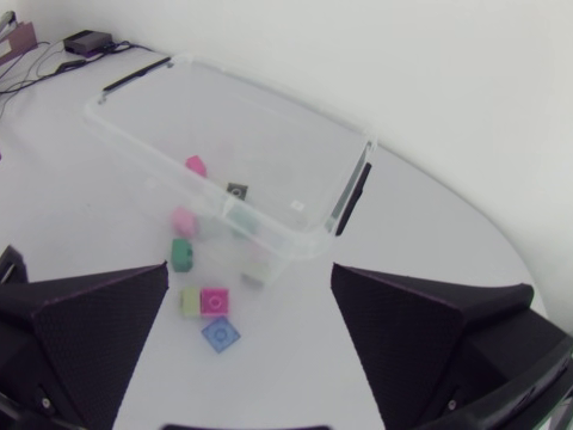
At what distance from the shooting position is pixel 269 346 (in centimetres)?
29.0

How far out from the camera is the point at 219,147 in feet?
1.358

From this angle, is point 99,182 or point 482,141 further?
point 482,141

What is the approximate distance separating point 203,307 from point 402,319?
0.263m

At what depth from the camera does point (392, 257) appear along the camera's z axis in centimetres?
39.8

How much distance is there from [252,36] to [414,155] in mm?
458

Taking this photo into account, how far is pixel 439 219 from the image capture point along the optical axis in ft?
1.549

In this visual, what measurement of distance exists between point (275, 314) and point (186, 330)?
10.7 centimetres

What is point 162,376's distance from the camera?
0.241m

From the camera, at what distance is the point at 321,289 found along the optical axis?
0.346 metres

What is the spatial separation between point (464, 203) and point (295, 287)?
44.9 centimetres

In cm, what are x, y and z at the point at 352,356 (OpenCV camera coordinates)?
(8.7, 17.6, 30.1)

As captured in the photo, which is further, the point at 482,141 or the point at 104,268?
the point at 482,141

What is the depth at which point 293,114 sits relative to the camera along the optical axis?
0.311 meters

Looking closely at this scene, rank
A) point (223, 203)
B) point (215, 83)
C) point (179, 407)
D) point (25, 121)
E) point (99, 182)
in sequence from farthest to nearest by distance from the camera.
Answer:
point (25, 121), point (99, 182), point (215, 83), point (179, 407), point (223, 203)

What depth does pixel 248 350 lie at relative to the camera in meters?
0.283

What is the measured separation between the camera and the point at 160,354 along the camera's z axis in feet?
0.838

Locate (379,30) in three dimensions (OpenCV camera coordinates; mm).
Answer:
(186, -339, 403)

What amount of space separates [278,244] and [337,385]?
22.1 cm

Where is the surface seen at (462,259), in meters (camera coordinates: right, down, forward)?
(0.331, 0.086, 0.426)

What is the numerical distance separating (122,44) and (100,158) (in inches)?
23.56

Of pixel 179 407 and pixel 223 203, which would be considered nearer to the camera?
pixel 223 203

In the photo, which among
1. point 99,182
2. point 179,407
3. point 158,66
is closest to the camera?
point 179,407
